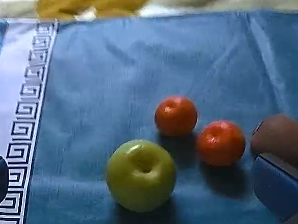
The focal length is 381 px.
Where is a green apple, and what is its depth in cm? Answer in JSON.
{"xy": [140, 168], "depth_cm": 26.5}
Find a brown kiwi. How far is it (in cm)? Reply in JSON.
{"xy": [285, 142], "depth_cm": 28.4}
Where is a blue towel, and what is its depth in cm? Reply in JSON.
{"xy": [137, 55], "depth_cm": 41.4}
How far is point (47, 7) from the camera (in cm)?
82.5
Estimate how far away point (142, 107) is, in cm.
36.3
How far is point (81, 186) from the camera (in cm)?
30.5
